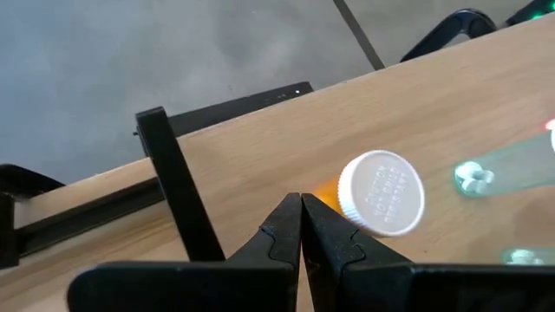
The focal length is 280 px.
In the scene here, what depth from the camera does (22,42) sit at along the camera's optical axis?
111.0cm

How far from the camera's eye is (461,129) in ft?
0.584

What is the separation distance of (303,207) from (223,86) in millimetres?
1219

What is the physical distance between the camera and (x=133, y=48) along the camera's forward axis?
1199mm

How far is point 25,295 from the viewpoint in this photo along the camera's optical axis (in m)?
0.220

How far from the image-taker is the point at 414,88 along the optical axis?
180 millimetres

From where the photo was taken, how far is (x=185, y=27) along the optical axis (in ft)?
4.207

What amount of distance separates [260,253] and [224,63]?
4.307 ft

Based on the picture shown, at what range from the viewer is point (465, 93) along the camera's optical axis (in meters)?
0.190

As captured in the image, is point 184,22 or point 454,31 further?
point 184,22

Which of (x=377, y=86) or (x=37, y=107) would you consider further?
(x=37, y=107)

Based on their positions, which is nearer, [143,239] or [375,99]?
[375,99]

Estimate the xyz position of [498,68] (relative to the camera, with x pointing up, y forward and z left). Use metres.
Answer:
(0.066, 0.205, -0.161)

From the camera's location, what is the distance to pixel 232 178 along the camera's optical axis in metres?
0.135

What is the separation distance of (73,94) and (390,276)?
1366 mm

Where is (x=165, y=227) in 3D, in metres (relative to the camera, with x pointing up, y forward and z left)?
(-0.064, 0.257, 0.105)

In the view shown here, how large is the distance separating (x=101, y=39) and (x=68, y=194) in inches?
48.22

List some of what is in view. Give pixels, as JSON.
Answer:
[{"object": "orange bottle", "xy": [378, 195]}]
